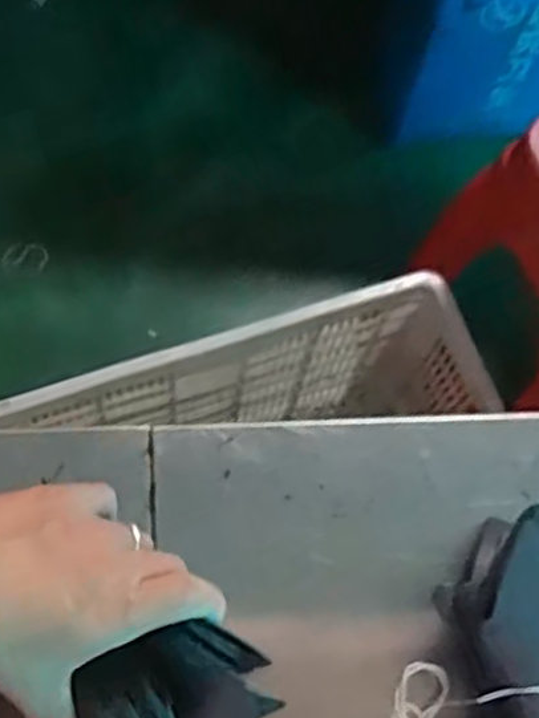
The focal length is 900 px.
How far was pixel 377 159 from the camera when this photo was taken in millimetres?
1584

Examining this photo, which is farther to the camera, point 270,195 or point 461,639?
point 270,195

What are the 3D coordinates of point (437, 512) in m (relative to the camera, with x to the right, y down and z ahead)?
(0.093, 0.087, 0.508)

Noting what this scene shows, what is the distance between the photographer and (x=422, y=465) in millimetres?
515

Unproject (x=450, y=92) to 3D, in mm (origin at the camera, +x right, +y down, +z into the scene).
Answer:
(262, -382, 1475)

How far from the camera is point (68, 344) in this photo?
141.4 cm

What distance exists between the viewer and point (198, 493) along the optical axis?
1.647 feet

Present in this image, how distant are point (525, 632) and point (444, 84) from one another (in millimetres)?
1164

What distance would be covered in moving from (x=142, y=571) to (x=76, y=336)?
1.065 metres

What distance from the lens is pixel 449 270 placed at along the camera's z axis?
1.226 metres

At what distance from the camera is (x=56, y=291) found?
4.746 ft

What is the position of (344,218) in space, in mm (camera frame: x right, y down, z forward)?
(125, -233, 1664)

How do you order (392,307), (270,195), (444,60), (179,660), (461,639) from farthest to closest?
(270,195)
(444,60)
(392,307)
(461,639)
(179,660)

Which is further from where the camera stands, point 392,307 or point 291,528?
point 392,307

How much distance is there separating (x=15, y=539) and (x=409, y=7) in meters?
1.247

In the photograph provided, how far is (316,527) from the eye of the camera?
0.502 m

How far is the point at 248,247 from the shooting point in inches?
66.66

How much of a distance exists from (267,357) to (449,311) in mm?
239

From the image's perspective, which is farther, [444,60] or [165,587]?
[444,60]

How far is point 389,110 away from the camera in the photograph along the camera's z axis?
153.0 centimetres

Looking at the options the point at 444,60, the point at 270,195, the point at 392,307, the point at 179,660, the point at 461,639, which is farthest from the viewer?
the point at 270,195

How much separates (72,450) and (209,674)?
16.6 cm

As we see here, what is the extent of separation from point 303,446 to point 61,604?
196 mm
